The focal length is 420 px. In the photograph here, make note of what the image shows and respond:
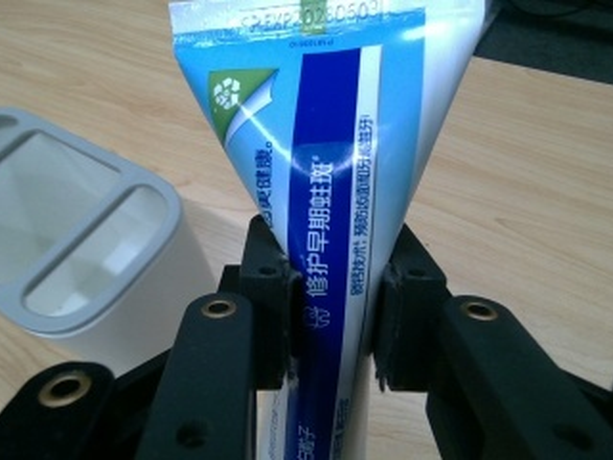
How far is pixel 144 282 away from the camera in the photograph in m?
0.156

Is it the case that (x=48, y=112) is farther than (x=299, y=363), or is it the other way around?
(x=48, y=112)

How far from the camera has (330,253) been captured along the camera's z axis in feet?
0.263

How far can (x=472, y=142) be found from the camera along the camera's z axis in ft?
1.072

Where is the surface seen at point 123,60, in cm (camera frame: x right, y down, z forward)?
(-19.1, -17.7, 42.6)

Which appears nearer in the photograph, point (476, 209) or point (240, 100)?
point (240, 100)

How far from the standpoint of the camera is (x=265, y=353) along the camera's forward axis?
0.262 feet

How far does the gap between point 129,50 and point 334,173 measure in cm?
44.6

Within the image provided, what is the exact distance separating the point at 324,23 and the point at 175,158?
0.291m

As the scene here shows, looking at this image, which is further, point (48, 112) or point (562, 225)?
point (48, 112)

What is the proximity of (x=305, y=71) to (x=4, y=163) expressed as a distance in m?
0.197

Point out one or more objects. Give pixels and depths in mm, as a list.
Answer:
- holder [37, 230]: 201 mm
- toothpaste tube [336, 192]: 77 mm

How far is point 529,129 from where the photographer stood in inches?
13.02

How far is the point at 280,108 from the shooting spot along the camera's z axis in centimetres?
7.7

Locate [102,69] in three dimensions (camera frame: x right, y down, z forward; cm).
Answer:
(-21.1, -16.5, 42.0)

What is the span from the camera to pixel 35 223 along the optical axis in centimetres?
20.2

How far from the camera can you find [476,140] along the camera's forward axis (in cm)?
32.8

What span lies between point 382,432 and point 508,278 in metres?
0.122
